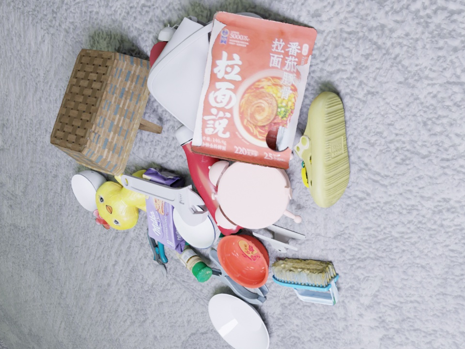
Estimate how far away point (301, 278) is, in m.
0.849
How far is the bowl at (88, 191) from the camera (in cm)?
120.8
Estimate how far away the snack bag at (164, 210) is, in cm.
104.6
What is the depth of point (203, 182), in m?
0.865
